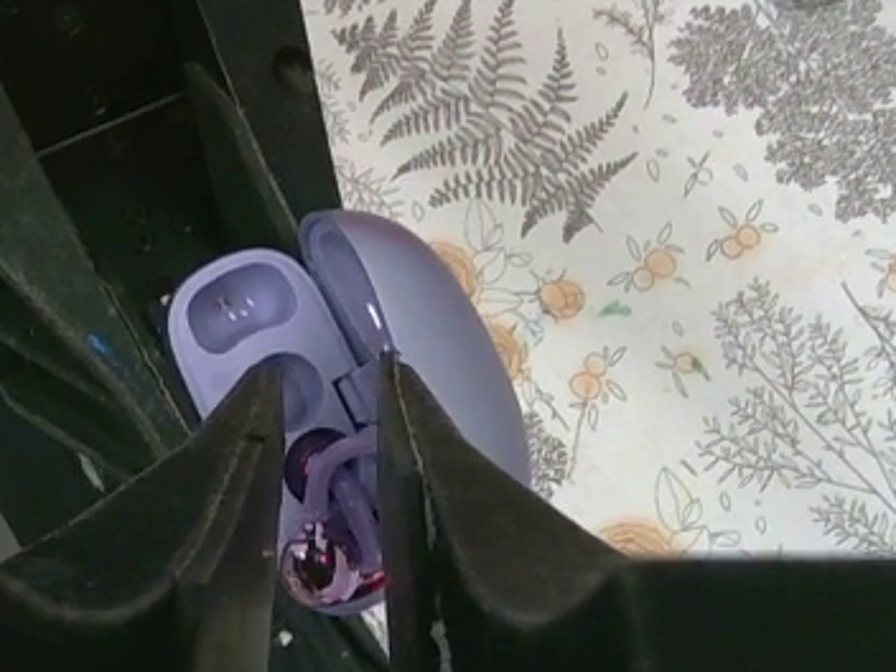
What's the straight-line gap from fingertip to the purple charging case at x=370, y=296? Approximately 1.5 cm.
